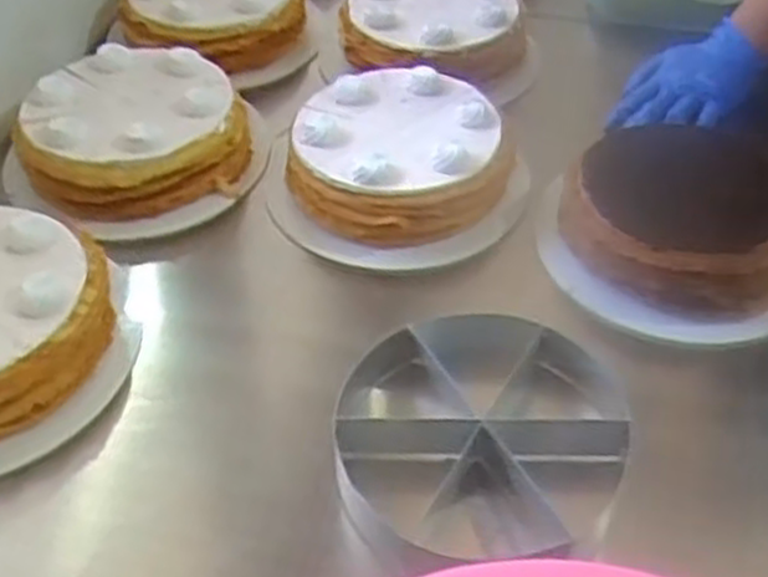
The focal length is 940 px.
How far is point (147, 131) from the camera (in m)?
0.74
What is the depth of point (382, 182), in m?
0.72
